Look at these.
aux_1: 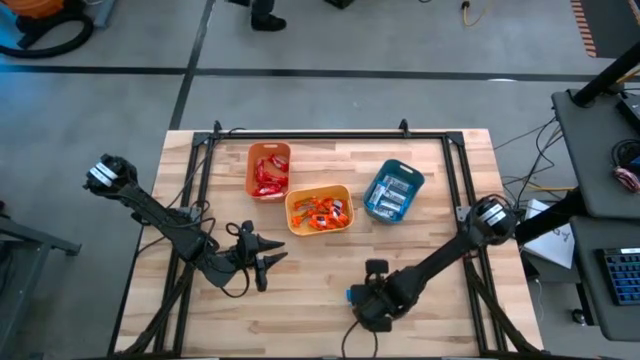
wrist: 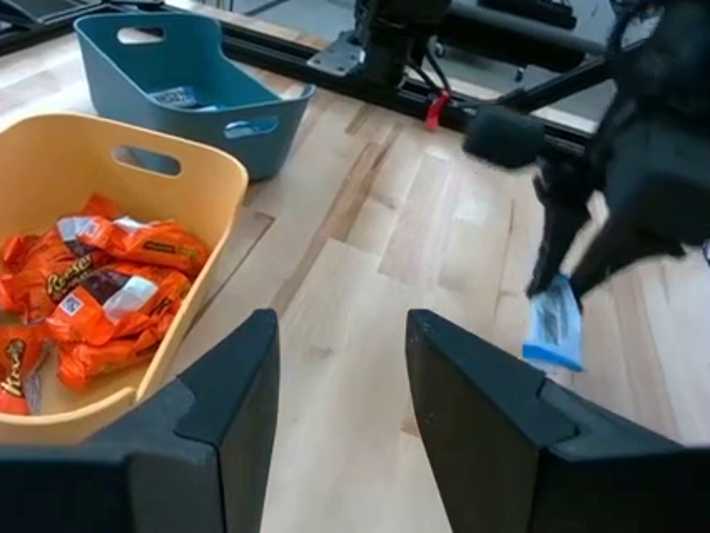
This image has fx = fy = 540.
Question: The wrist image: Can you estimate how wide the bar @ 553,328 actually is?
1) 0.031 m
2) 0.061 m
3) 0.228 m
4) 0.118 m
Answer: 1

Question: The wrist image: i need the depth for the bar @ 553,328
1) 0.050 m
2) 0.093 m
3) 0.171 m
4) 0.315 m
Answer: 4

